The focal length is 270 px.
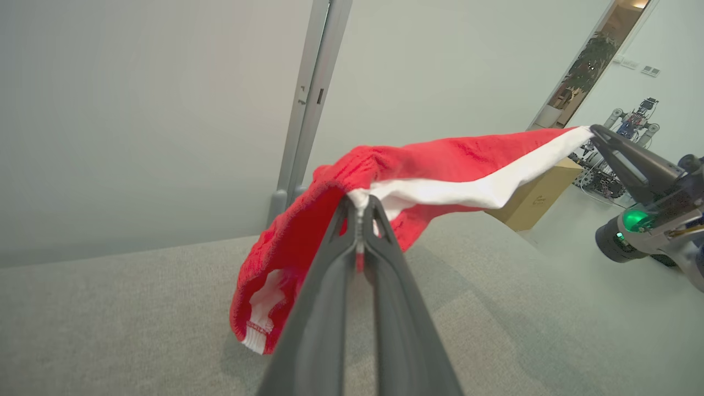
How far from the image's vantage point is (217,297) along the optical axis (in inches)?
9.29

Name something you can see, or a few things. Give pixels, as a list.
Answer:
- garment [439, 165]

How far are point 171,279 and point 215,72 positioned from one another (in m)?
0.290

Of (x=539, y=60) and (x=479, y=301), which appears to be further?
(x=539, y=60)

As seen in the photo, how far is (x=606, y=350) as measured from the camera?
0.354 metres

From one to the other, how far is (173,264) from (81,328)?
0.259 ft

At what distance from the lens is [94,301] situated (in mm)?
197

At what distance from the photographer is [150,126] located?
14.44 inches

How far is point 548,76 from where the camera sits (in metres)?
0.823

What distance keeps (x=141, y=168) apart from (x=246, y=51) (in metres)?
0.235

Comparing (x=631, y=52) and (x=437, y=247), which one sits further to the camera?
(x=631, y=52)

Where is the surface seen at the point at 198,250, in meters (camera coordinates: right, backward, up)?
(-0.157, -0.270, -0.063)

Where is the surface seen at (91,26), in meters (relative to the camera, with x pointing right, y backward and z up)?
(-0.279, -0.266, 0.175)

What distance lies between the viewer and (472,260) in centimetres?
40.8

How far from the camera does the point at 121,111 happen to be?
1.096ft

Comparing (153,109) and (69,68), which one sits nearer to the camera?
(69,68)

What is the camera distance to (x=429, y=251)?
1.281 ft

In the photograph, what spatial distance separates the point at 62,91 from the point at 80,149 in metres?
0.078
